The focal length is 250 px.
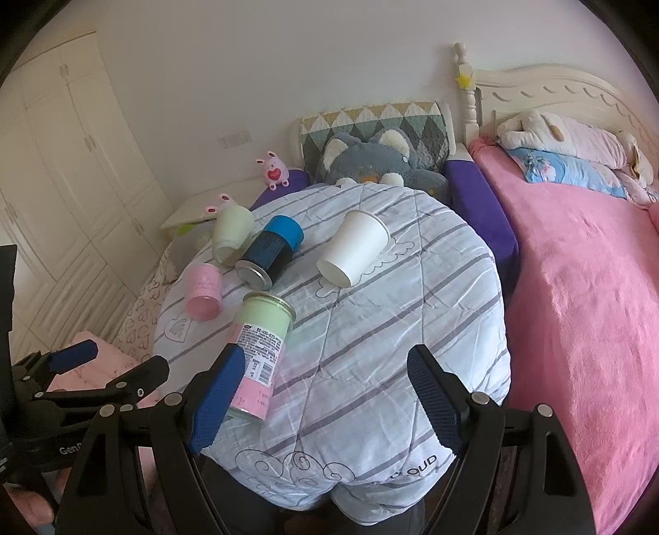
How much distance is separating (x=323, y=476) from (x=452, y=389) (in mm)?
185

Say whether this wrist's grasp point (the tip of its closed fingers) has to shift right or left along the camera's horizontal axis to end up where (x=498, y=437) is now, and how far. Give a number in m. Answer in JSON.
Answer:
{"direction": "right", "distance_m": 0.050}

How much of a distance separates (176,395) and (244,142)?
1.609 m

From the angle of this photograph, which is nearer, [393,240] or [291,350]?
[291,350]

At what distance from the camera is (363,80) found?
91.1 cm

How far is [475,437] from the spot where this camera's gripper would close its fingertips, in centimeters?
8.7

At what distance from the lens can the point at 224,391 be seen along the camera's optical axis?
0.092 m

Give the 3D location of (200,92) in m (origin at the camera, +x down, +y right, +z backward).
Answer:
(-1.162, -0.755, -1.092)

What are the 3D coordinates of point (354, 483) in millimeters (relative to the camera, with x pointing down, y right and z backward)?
(192, 29, -185)

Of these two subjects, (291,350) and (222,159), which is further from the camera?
(222,159)

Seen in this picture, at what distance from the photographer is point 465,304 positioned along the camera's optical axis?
264 millimetres

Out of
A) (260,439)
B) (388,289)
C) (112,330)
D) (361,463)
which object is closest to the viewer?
(361,463)

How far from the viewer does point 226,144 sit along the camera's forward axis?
4.487 ft

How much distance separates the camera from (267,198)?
960 mm

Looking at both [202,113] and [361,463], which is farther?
[202,113]

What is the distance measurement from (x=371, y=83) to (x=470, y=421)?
1312 mm

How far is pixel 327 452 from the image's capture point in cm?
19.5

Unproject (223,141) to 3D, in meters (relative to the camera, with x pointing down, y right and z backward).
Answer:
(-0.899, -0.644, -1.352)

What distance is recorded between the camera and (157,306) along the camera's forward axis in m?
1.172

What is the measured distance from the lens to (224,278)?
1.374 ft

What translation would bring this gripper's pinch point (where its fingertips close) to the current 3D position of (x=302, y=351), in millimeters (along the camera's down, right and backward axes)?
(42, -25, -152)

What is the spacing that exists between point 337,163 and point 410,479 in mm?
1027

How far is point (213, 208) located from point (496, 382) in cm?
84.0

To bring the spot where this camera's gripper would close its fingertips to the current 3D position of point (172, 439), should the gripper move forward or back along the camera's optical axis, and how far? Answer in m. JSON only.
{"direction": "back", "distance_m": 0.074}

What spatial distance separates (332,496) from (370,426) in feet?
0.732

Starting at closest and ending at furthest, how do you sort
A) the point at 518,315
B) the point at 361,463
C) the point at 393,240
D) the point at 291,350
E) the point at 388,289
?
the point at 361,463 < the point at 291,350 < the point at 388,289 < the point at 393,240 < the point at 518,315

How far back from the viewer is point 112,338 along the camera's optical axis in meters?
1.374
